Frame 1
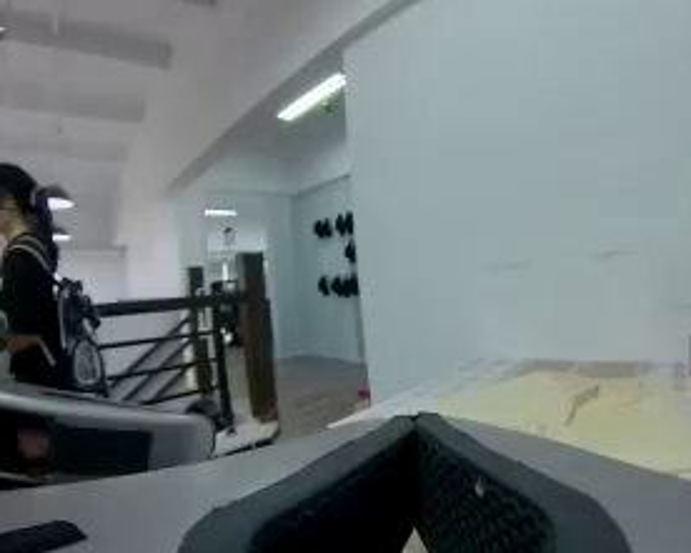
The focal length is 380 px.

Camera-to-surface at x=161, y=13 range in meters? Estimated at 3.13 metres.
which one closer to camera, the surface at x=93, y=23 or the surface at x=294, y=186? It's the surface at x=93, y=23.
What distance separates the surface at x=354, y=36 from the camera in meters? It's about 1.52 metres away.
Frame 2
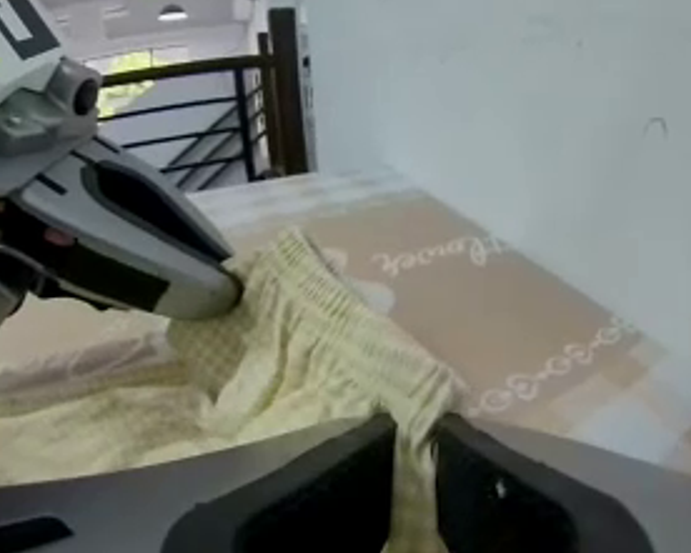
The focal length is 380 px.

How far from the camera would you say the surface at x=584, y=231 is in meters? Roughly 0.25 metres.
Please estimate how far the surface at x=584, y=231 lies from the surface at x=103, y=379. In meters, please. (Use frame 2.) I'd say 0.36 metres.
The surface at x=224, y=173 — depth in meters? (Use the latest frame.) 3.34 metres.
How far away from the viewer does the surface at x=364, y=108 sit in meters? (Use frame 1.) The surface at x=364, y=108 sits about 1.51 metres away.
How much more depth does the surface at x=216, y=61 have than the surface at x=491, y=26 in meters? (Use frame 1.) My estimate is 1.75 metres.
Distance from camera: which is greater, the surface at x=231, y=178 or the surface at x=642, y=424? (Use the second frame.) Probably the surface at x=231, y=178.
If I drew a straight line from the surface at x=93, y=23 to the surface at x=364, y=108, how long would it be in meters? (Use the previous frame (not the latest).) Roughly 3.64 metres.
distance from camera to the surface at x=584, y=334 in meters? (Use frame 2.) Somewhere near 0.22 metres.
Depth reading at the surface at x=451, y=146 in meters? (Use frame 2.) Depth: 0.40 metres.
